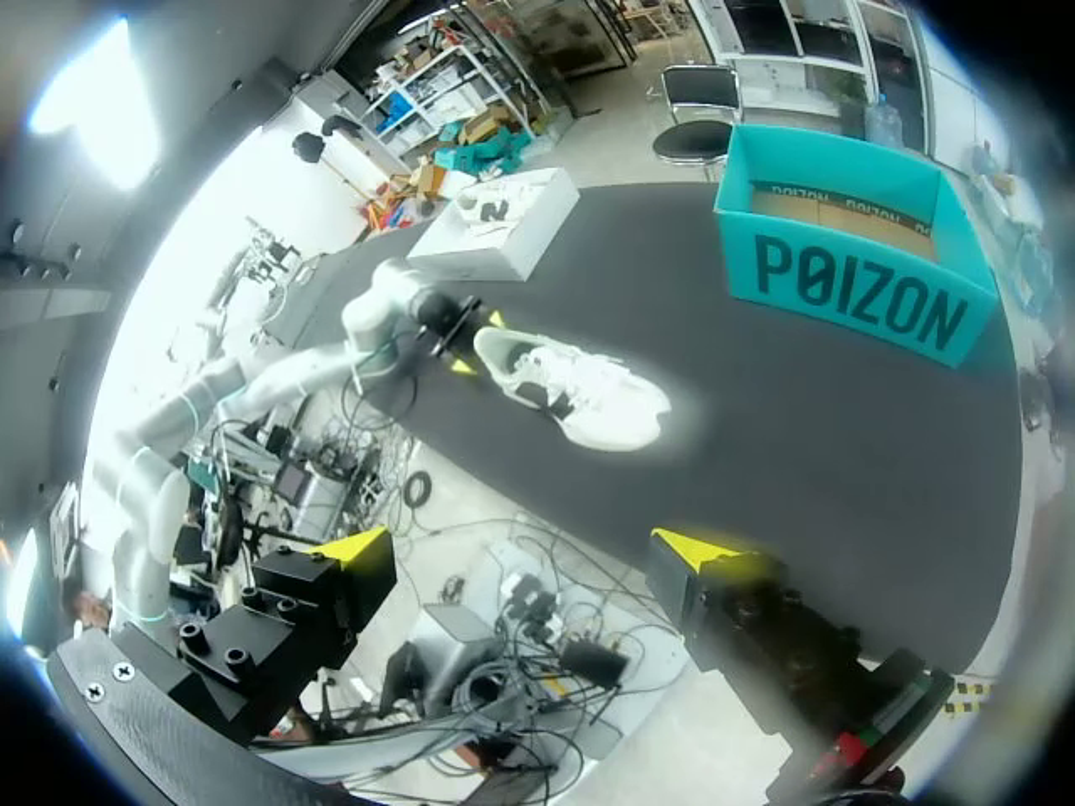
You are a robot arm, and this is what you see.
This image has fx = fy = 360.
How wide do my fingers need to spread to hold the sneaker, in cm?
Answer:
9.4
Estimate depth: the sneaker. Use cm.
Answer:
41.2
